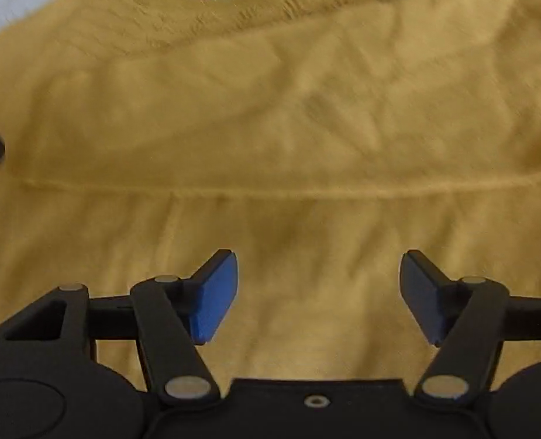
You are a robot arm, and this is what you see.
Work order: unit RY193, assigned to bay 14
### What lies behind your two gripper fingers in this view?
A mustard-yellow fabric

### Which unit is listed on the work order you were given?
RY193

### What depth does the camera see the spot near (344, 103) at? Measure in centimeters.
22.4 centimeters

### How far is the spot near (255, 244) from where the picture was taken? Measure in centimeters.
21.0 centimeters

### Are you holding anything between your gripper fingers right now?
No, the gripper fingers are open with nothing held between them.

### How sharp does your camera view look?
The view is rather soft and blurry, with little fine detail visible.

